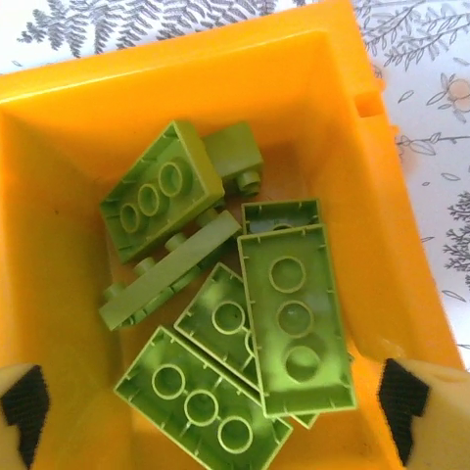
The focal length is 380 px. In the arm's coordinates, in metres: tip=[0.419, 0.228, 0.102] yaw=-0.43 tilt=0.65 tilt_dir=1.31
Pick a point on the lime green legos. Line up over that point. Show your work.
Lime green legos: pixel (290, 313)
Where the gripper would land: (230, 356)
Gap right in the image ≈ 0.022 m
Gap up in the image ≈ 0.014 m
Image right, in the arm's axes = (cos(yaw), sin(yaw)) = (cos(-0.43), sin(-0.43)) = (0.909, -0.417)
Image up, in the arm's axes = (-sin(yaw), cos(yaw)) = (0.417, 0.909)
Move = gap right × image right + gap up × image up = 0.022 × (0.909, -0.417) + 0.014 × (0.417, 0.909) = (0.026, 0.004) m
Target = tip + move = (0.419, 0.228) + (0.026, 0.004) = (0.445, 0.232) m
Length of the move = √(0.026² + 0.004²) = 0.026 m
Lined up already (within 0.02 m)? 0.026 ≥ 0.02, so no
